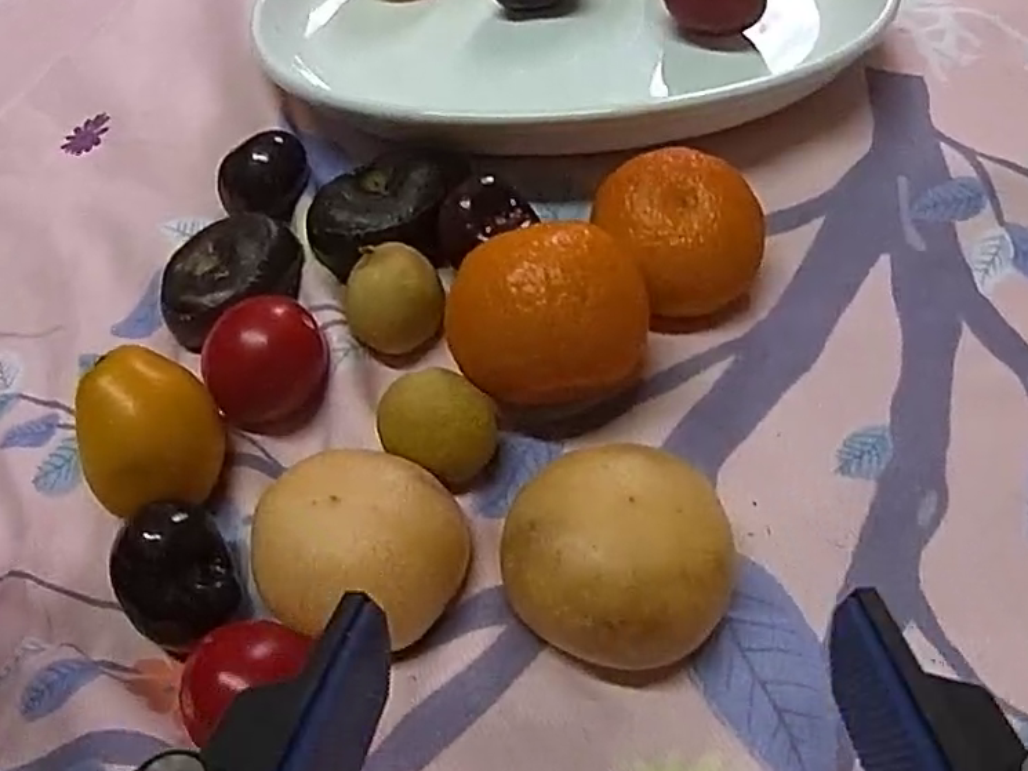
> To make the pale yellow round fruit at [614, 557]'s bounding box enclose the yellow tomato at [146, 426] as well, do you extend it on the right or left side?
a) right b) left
b
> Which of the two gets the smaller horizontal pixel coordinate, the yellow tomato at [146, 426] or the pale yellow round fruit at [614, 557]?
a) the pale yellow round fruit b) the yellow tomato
b
